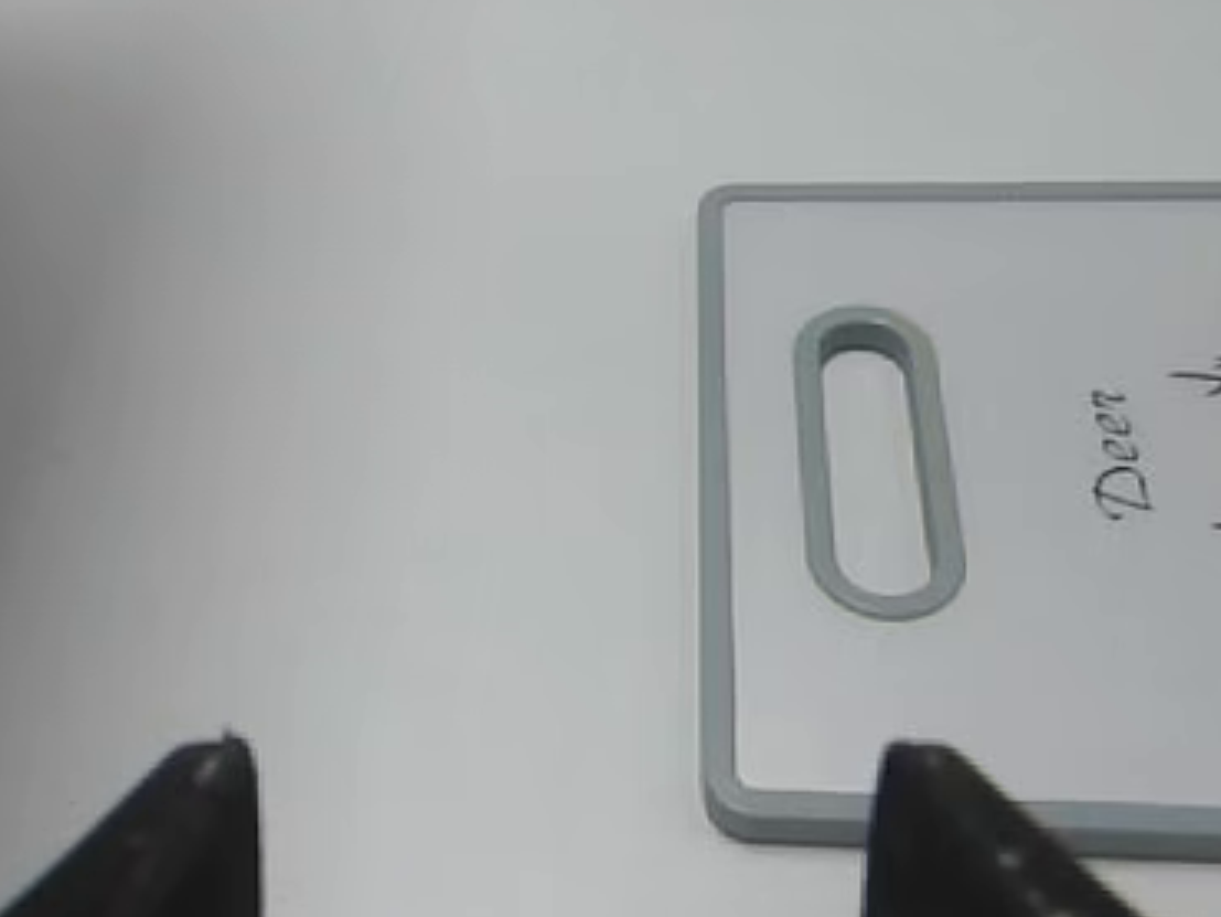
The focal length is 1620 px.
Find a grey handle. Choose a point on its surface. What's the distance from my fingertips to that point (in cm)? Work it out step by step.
Where the fingertips would meet: pixel (556, 869), depth ≈ 12.0 cm
Grey handle: pixel (875, 332), depth ≈ 48.0 cm
Ahead = object depth - fingertip depth = 48.0 - 12.0 = 36.0 cm
Right of the fingertips ≈ 10.1 cm
Down from the fingertips ≈ -6.1 cm
Total distance = √(ahead² + right² + down²) = √(36.0² + 10.1² + (-6.1)²) = 37.9 cm
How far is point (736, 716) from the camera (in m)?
0.396
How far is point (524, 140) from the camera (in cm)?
55.7
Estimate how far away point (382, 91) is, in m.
0.582
